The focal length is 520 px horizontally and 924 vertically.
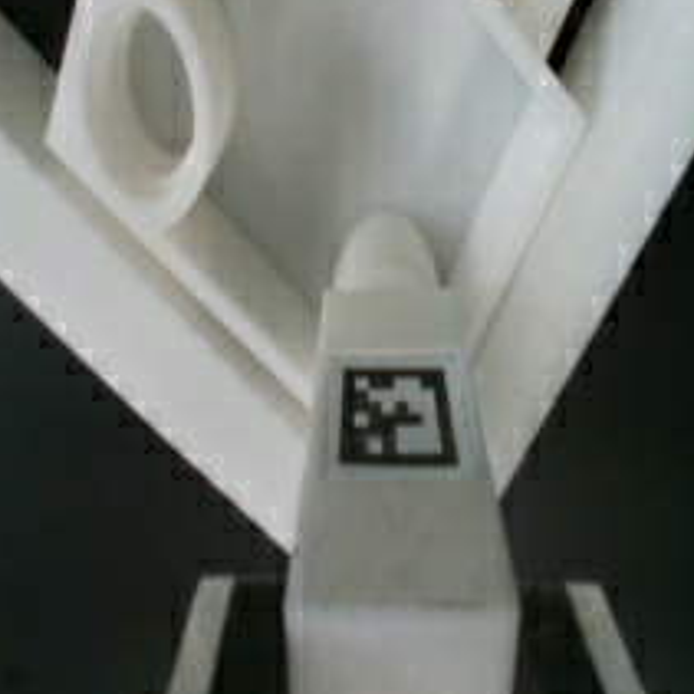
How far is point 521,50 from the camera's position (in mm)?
116

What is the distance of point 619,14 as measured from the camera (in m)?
0.121

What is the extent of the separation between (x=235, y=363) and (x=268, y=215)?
0.030 metres

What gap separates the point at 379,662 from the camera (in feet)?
0.216

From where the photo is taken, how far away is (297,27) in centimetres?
13.8

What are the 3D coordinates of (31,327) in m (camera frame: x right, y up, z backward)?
(-0.098, 0.003, -0.165)

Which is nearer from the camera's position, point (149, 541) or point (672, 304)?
point (672, 304)

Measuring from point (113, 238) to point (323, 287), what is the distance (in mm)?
58

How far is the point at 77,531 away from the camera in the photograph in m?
0.184

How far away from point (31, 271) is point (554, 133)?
0.126 meters

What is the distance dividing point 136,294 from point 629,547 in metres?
0.167

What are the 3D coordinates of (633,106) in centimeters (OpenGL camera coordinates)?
(6.4, 3.0, -11.5)

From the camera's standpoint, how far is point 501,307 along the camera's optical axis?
5.10 inches

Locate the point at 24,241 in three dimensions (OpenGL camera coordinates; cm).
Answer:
(-7.6, 1.4, -12.5)

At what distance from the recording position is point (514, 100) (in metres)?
0.142

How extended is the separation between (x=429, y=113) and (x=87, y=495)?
134mm

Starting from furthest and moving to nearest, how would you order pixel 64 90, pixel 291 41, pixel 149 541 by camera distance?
pixel 149 541
pixel 291 41
pixel 64 90

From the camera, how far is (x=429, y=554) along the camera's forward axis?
6.9 cm

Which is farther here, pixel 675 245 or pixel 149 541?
pixel 149 541

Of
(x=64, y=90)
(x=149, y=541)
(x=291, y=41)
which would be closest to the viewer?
(x=64, y=90)

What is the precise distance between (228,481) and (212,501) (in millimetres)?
42

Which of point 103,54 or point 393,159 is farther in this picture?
point 393,159

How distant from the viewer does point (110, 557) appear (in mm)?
187
